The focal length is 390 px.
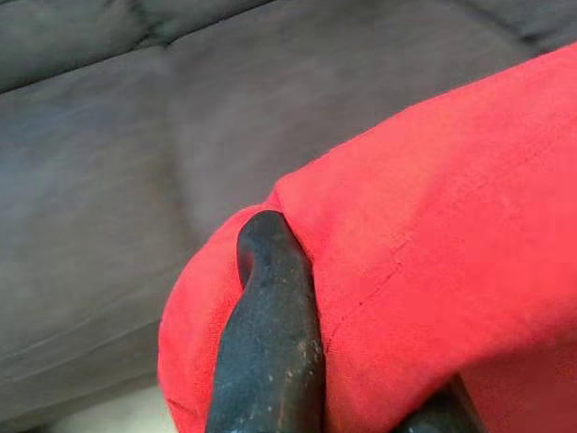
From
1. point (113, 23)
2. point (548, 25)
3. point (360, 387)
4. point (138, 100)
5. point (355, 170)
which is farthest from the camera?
point (113, 23)

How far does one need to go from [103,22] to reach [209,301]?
2.410 ft

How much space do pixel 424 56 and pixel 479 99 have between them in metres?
0.482

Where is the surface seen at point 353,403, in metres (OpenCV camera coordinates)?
(0.009, 0.027, 0.054)

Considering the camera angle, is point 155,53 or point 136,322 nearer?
point 136,322

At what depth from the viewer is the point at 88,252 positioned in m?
0.408

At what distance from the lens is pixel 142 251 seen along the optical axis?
409 millimetres

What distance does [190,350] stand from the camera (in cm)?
9.4

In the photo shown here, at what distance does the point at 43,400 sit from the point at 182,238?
0.271 m

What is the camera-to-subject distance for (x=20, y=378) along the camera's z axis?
1.363 feet

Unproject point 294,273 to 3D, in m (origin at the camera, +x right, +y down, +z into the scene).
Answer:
(0.001, 0.010, 0.066)

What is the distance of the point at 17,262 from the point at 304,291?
0.454m

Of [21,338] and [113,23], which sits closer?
[21,338]

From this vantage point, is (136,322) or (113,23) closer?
(136,322)

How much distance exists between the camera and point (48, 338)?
39.9cm

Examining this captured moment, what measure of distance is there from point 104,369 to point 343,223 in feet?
1.558

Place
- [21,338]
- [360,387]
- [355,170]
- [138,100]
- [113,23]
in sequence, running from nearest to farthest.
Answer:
[360,387] < [355,170] < [21,338] < [138,100] < [113,23]

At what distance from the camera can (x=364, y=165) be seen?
0.074m

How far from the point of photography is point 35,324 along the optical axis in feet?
1.296

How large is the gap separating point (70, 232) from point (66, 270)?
1.65 inches

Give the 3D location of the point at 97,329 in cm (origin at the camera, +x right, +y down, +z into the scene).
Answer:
(-20.4, 12.1, 40.5)

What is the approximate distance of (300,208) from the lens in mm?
85

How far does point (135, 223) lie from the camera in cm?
42.0
